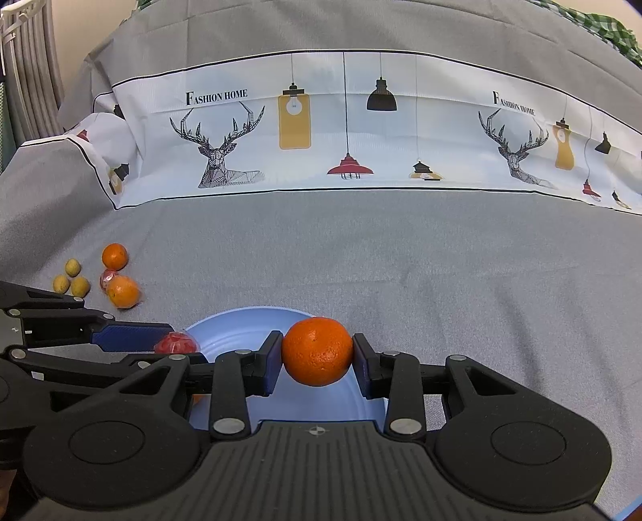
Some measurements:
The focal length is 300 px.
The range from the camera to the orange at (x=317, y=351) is 12.2 cm.
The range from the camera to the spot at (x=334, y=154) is 54.2 cm.
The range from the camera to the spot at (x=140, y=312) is 30.2 cm.
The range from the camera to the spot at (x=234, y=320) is 27.0 cm.
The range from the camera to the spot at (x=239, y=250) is 37.8 cm.
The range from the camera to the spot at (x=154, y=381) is 7.7 cm.
